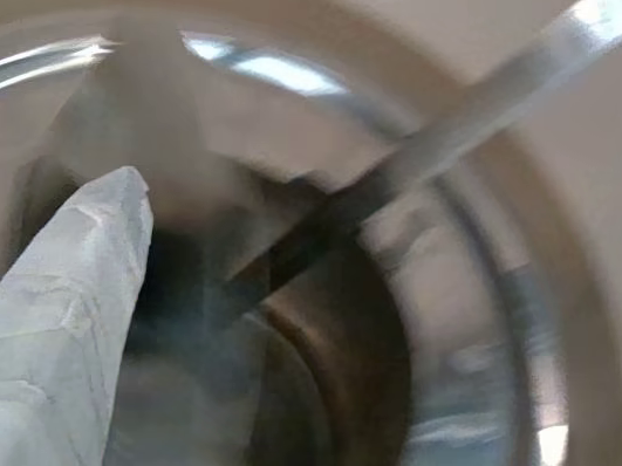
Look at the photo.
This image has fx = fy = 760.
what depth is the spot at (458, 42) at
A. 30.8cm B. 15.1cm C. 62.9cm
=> A. 30.8cm
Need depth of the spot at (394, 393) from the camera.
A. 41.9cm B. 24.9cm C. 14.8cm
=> B. 24.9cm
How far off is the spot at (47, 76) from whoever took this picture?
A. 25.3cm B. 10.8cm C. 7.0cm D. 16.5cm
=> A. 25.3cm
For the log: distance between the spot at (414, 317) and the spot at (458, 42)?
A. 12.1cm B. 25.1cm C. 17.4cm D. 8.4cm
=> A. 12.1cm
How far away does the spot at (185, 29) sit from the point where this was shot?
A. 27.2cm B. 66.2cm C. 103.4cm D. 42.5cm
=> A. 27.2cm
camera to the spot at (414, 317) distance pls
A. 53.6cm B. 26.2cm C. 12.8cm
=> B. 26.2cm
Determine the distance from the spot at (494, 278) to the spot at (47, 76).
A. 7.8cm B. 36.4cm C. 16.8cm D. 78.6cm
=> C. 16.8cm
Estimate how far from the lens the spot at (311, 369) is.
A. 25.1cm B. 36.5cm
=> A. 25.1cm
